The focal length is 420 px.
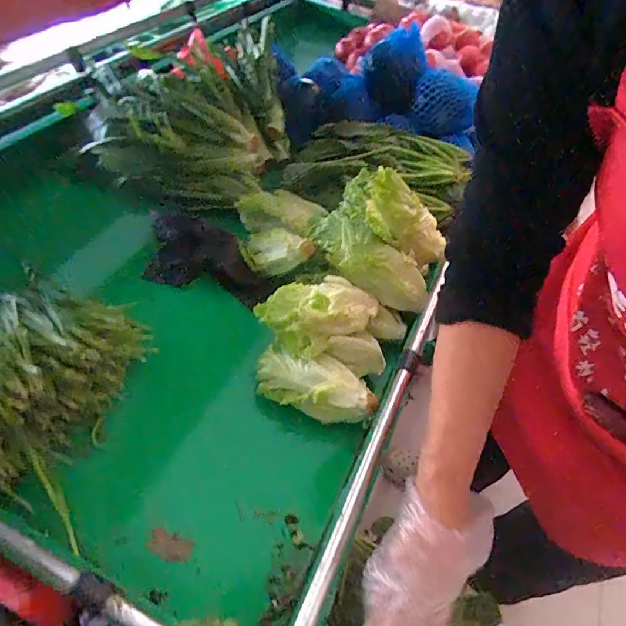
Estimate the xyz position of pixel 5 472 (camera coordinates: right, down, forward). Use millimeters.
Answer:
(-308, 160, 419)

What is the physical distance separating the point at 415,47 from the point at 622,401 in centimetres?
100.5

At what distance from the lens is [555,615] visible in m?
0.94

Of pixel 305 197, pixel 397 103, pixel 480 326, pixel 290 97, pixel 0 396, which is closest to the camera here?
pixel 480 326

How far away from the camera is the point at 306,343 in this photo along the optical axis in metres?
0.52

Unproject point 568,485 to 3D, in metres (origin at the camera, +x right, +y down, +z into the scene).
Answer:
(0.327, 0.220, 0.534)

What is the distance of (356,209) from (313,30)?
1.39 metres

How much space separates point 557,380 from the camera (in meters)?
0.50

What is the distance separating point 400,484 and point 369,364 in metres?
0.36

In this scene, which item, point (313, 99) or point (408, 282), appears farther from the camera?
point (313, 99)

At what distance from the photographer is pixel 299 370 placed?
20.85 inches

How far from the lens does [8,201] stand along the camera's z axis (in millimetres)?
762

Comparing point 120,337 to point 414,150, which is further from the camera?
point 414,150

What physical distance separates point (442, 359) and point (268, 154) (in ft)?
2.02

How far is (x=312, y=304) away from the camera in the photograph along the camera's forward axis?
526mm

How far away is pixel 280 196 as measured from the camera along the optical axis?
2.384 ft

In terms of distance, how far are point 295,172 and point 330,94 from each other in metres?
0.33

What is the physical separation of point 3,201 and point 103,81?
0.926ft

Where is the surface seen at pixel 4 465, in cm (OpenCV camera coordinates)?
(-30.8, 15.3, 41.9)

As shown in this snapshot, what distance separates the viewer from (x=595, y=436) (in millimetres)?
484

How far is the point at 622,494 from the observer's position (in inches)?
18.61

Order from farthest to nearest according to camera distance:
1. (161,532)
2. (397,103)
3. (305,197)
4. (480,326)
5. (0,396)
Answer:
(397,103) > (305,197) > (161,532) > (0,396) > (480,326)

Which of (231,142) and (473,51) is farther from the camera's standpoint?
(473,51)
